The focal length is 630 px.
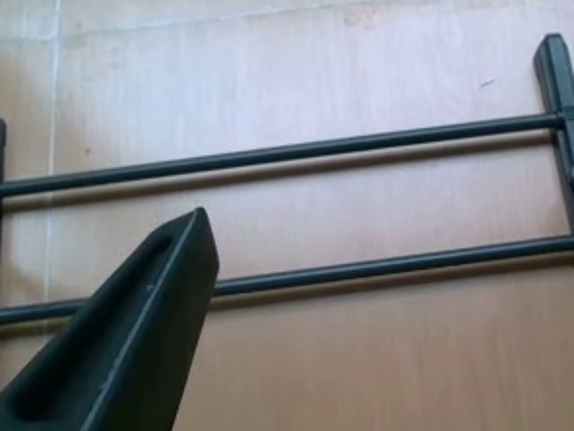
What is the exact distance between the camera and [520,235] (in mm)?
755

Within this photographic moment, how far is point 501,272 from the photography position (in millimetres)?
743

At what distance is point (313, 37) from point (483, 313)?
1.521 feet

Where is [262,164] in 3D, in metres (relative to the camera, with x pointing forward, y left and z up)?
(0.849, 0.027, 0.066)

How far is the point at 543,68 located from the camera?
2.709 feet

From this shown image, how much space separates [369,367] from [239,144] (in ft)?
1.134

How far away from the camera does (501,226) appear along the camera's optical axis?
2.523ft

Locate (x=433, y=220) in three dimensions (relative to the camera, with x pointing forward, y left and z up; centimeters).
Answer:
(79.3, -18.8, -0.6)

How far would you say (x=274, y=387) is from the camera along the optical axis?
2.542ft

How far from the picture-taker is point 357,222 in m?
0.815

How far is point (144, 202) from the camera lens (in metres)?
0.868

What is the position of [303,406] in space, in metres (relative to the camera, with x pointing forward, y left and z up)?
(0.759, -0.021, -0.231)

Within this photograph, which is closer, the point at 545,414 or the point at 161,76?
the point at 545,414

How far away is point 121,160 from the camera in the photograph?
90.3 centimetres

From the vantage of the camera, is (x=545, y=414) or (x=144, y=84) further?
(x=144, y=84)

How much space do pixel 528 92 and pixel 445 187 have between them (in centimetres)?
18.5

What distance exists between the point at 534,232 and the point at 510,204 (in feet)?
0.160

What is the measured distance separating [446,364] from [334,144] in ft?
1.019

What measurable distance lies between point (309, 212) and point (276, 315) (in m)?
0.143

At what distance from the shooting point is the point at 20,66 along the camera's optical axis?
98.3 cm
